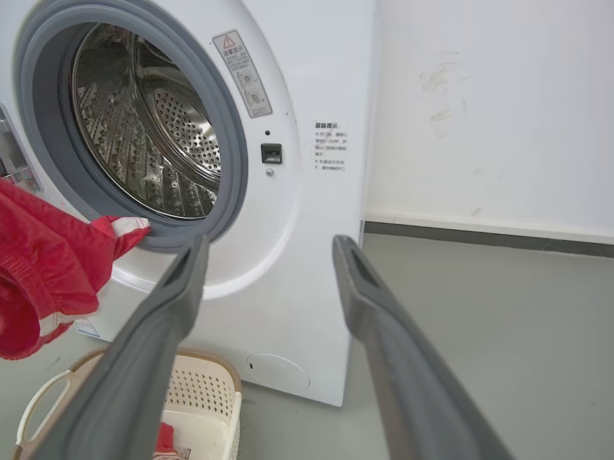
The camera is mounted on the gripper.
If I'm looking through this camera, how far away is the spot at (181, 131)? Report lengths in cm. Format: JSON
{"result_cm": 74.5}
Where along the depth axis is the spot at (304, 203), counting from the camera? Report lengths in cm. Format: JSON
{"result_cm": 34.6}
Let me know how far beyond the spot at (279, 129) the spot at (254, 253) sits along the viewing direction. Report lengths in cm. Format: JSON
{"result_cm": 10.2}
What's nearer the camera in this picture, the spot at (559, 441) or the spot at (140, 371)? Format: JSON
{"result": "spot at (140, 371)"}
